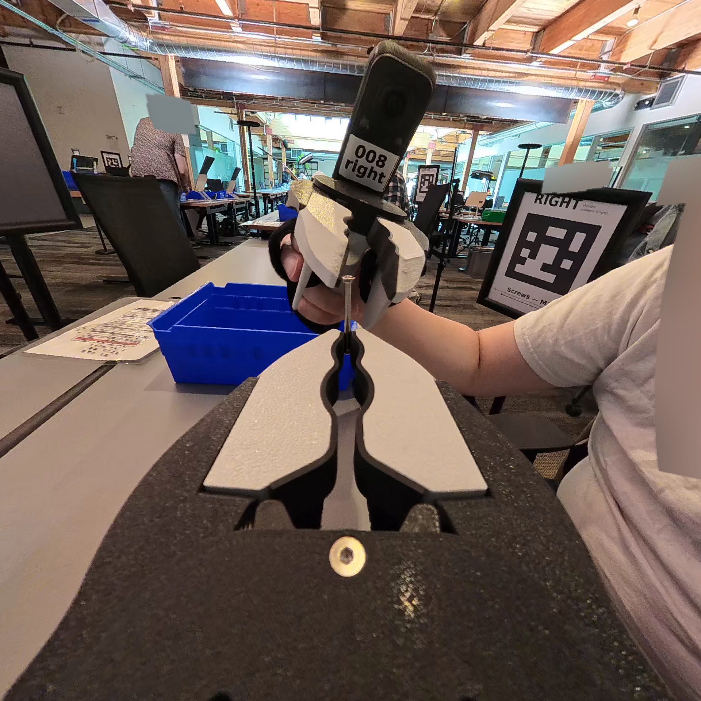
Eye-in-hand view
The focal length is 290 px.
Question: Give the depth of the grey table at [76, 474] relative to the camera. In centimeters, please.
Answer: 30.1 centimeters

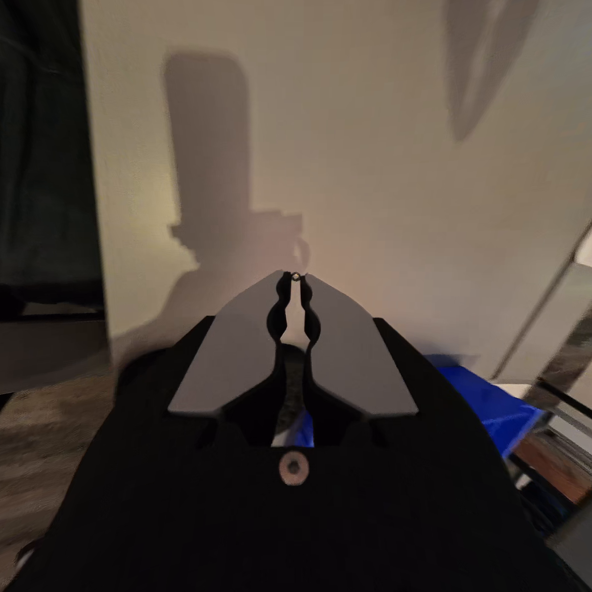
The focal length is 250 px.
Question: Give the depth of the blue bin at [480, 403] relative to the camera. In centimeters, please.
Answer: 30.3 centimeters

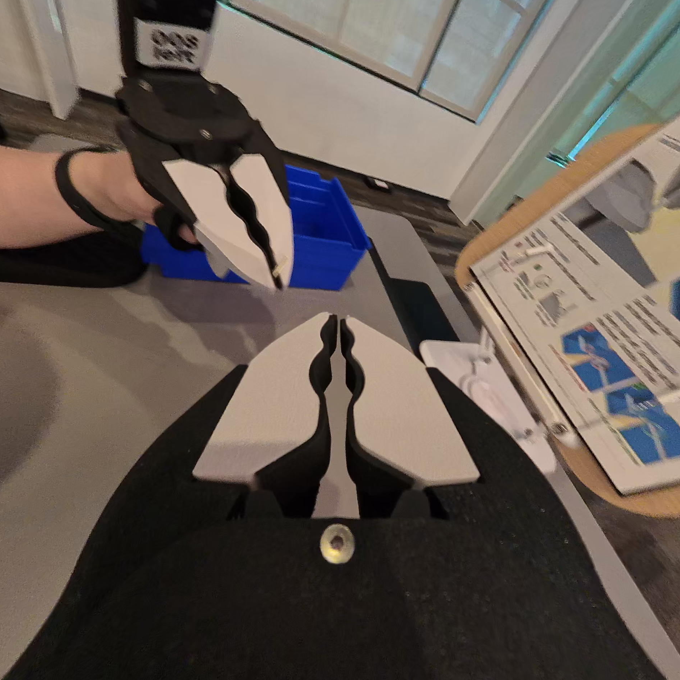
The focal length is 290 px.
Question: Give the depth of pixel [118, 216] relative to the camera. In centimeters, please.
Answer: 25.7 centimeters

